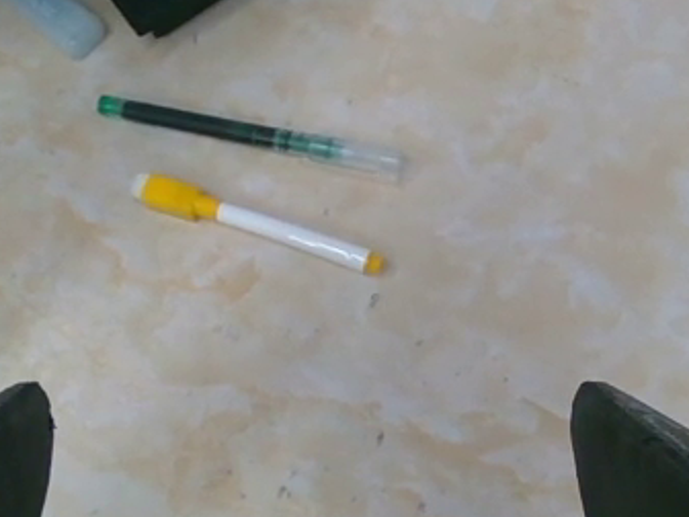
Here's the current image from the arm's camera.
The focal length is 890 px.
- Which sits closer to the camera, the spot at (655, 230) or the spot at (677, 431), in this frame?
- Looks like the spot at (677, 431).
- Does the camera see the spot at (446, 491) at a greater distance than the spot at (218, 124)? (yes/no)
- no
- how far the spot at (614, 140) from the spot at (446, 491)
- That's roughly 16.2 cm.
